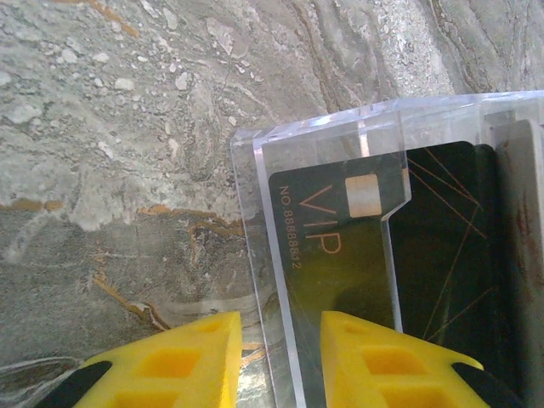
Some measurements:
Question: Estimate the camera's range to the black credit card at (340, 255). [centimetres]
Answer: around 9.1 cm

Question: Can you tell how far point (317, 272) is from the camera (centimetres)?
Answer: around 9.5 cm

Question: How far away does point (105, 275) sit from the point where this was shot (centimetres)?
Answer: around 8.0 cm

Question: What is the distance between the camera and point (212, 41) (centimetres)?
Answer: around 9.9 cm

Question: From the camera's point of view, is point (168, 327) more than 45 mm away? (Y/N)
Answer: Y

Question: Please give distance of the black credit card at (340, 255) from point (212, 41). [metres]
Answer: around 0.073 m

